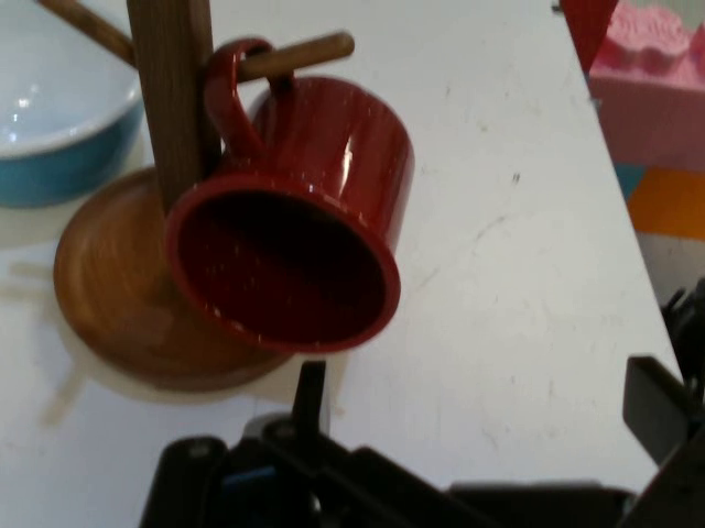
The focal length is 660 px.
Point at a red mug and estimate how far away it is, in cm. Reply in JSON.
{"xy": [282, 242], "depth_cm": 33.7}
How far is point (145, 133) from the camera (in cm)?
44.0
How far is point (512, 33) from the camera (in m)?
0.556
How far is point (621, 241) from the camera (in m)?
0.420
